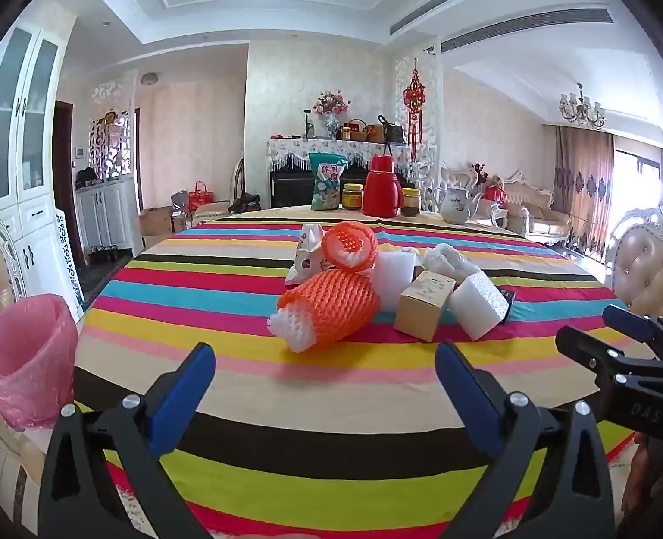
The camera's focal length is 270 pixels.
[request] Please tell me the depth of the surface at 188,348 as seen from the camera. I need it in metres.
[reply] Roughly 0.27 meters from the viewpoint.
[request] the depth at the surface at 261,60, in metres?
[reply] Roughly 2.21 meters from the viewpoint.
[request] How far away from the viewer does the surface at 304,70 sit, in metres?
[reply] The surface at 304,70 sits about 2.39 meters away.
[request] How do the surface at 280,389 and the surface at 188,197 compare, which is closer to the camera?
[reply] Looks like the surface at 280,389.
